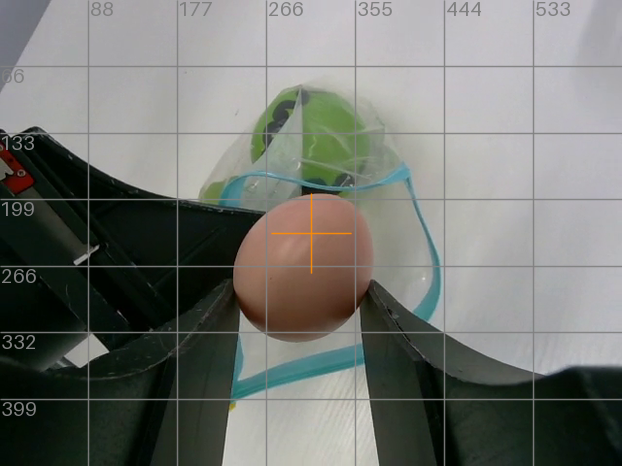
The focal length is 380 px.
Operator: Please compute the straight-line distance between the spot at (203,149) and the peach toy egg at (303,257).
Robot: About 27.7 cm apart.
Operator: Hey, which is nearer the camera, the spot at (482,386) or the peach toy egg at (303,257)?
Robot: The closer one is the spot at (482,386).
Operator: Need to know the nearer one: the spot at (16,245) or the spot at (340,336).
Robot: The spot at (16,245) is closer to the camera.
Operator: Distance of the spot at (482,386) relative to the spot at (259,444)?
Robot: Approximately 27.5 cm.
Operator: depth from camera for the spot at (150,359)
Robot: Roughly 7.5 cm.
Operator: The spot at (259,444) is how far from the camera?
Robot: It's 27.8 cm away.
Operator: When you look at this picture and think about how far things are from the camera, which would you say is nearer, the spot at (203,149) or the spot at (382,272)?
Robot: The spot at (382,272) sits closer.
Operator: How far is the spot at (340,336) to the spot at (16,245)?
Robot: Approximately 20.8 cm.
